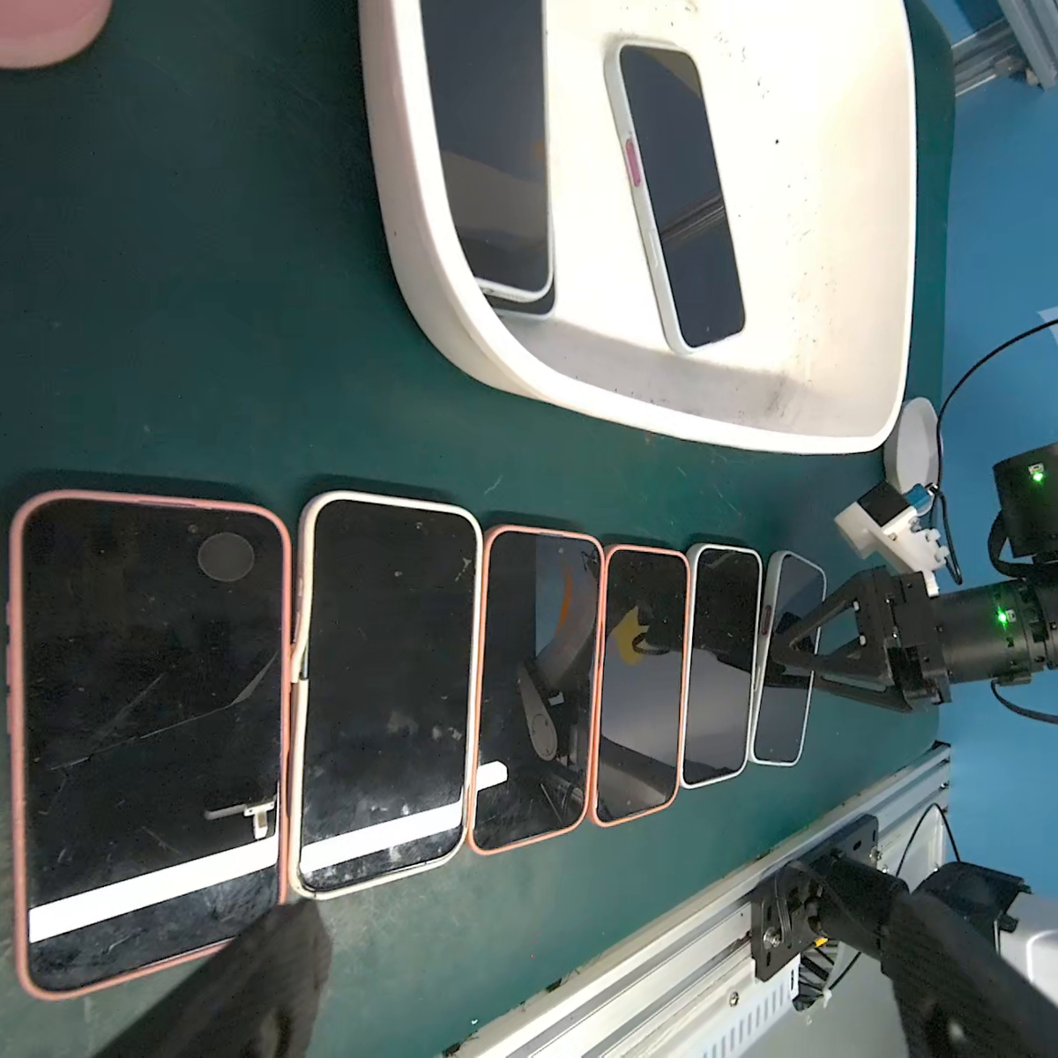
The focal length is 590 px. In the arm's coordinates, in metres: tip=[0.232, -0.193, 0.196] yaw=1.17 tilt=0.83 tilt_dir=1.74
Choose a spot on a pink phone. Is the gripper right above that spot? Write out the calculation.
Pink phone: at (646, 575)
Spot straight below the gripper: (297, 686)
Error right in the image ≈ 0.189 m
Error up in the image ≈ 0.028 m
Image right, in the arm's axes = (cos(yaw), sin(yaw)) = (cos(1.17), sin(1.17)) = (0.390, 0.921)
Image up, in the arm's axes = (-sin(yaw), cos(yaw)) = (-0.921, 0.390)
Move = error right × image right + error up × image up = 0.189 × (0.390, 0.921) + 0.028 × (-0.921, 0.390) = (0.048, 0.185) m
Goal = tip + move = (0.232, -0.193) + (0.048, 0.185) = (0.280, -0.008) m
Distance to move = √(0.048² + 0.185²) = 0.191 m
Lined up (within 0.02 m)? 0.191 ≥ 0.02, so no
